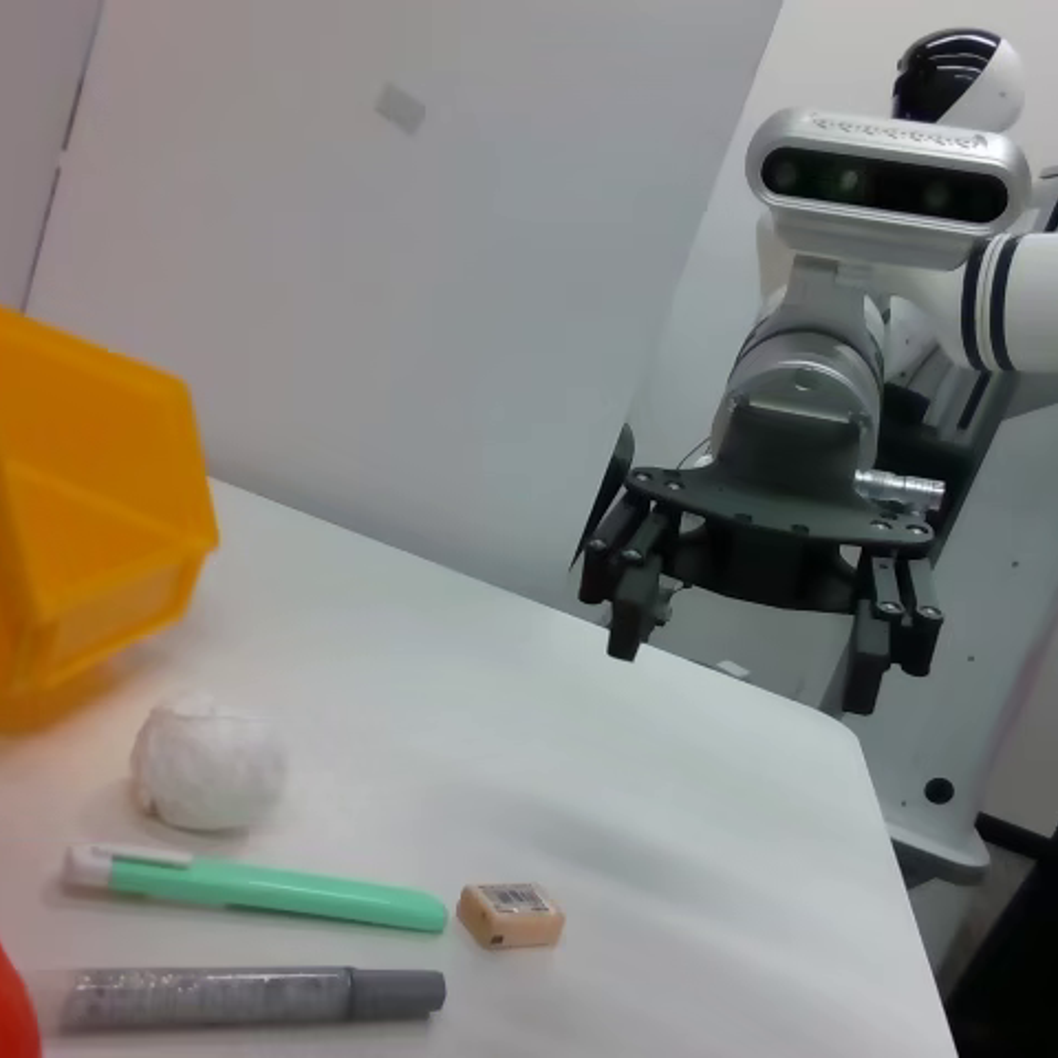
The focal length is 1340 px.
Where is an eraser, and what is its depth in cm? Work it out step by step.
Pixel: (508, 911)
Endpoints: (457, 916), (563, 916)
Apparent size = 563 − 457 = 106 px
Actual size ≈ 3.8 cm
Distance = focal length × actual size / apparent size = 1340 × 3.8 / 106 = 48.0 cm
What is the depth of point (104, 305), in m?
0.875
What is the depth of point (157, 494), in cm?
56.6
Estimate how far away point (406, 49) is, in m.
0.826
